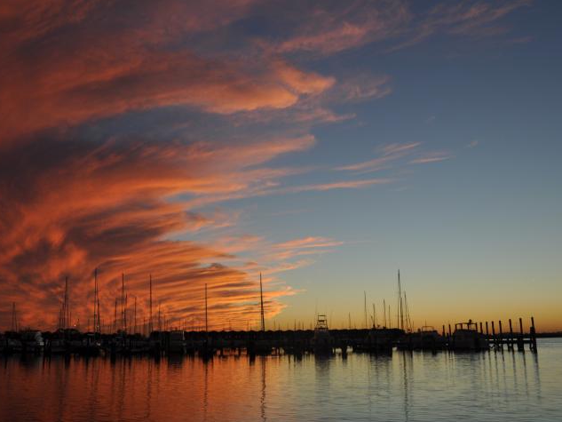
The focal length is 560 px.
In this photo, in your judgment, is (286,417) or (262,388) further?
(262,388)

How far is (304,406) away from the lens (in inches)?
1535

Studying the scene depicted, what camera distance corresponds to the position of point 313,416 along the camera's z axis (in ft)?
113

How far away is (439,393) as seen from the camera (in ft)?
156

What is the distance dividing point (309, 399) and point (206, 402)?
7.96 m

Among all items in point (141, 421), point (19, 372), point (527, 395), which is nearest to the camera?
point (141, 421)

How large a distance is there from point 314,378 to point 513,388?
22.1m

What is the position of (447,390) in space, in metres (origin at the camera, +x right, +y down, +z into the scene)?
(14.46, 15.67, 49.50)

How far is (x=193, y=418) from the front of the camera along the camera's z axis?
33.9 metres

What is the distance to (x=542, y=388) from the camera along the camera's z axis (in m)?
50.3

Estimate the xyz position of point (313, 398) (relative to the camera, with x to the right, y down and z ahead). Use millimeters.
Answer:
(2552, 14709, 44045)

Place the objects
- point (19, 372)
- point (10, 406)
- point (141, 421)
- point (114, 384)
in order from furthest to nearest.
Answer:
point (19, 372), point (114, 384), point (10, 406), point (141, 421)

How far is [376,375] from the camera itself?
68.6 meters

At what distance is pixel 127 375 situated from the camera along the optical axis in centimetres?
6915

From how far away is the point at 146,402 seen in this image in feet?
135

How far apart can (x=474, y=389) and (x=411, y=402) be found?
1150 cm

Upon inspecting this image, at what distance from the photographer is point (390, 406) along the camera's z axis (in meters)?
39.2

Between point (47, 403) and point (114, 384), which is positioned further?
point (114, 384)

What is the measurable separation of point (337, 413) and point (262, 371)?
4361 cm

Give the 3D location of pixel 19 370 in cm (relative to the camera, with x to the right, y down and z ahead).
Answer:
(-3591, 2201, 7546)

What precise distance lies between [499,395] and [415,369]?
3488 centimetres

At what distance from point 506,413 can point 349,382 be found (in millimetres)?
24867
